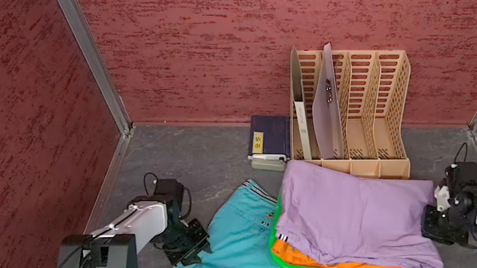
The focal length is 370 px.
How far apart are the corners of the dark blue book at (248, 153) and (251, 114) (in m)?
0.154
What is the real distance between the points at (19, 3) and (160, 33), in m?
0.320
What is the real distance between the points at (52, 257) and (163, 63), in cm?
59.3
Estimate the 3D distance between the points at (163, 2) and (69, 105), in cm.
36.2
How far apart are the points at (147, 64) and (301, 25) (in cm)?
47.0
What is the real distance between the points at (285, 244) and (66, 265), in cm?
44.7
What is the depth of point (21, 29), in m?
0.780
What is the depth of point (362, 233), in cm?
87.1
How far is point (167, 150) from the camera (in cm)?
116.9
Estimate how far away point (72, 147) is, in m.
0.975
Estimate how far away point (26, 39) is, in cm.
79.4
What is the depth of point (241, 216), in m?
0.977
